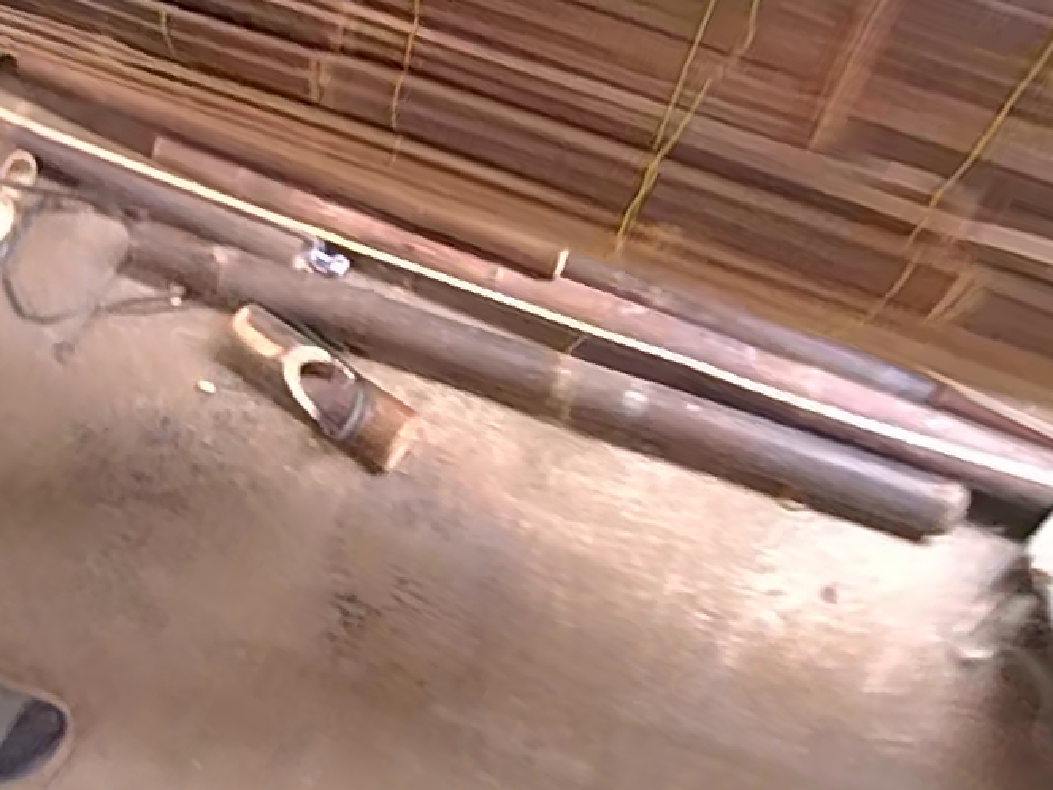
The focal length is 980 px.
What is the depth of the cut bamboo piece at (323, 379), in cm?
127.4
